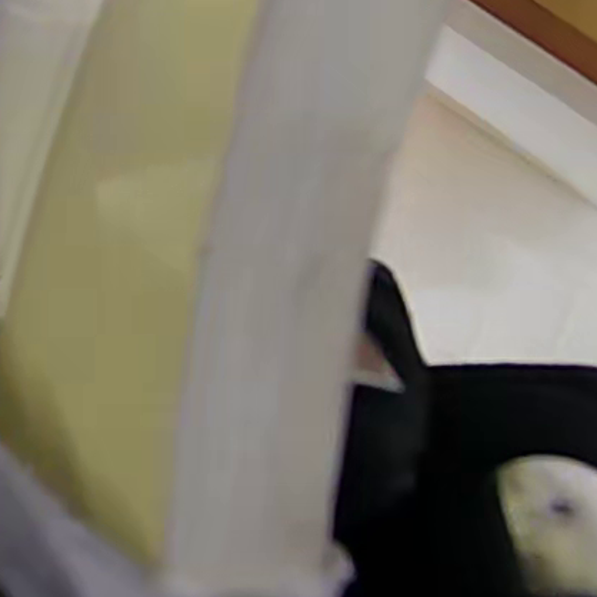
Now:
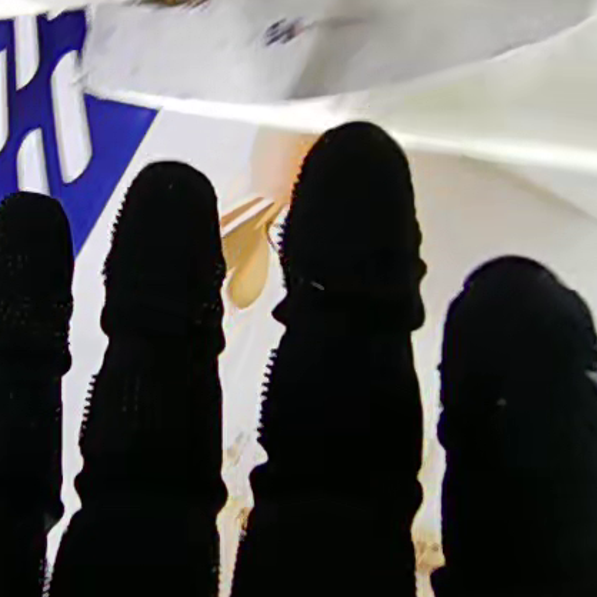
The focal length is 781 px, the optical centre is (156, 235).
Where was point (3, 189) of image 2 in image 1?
out of view
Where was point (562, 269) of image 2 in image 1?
[555, 252]
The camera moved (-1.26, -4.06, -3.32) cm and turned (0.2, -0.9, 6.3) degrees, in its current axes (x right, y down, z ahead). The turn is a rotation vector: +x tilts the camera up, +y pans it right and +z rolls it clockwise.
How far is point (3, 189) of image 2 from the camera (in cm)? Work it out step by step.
Match in image 1: out of view, so can't triangulate
Depth by eye: about 23.2 cm
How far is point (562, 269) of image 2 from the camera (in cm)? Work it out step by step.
Match in image 1: (555, 252)
Lens distortion: small
With the camera's turn undone = (555, 252) rotated by (-0.2, 0.9, -6.3) degrees = (570, 210)
Disparity in y = 210 - 269 = -59 px
Pixels from centre = 210 - 235 = -25 px
Depth = (focal length * move down - pixels from centre * move ahead) / disparity = (781 * (-4.06) - (-25) * (-3.32)) / (-59) = (-3170.86 - 83) / (-59) = -3253.86 / (-59) = 55.2 cm
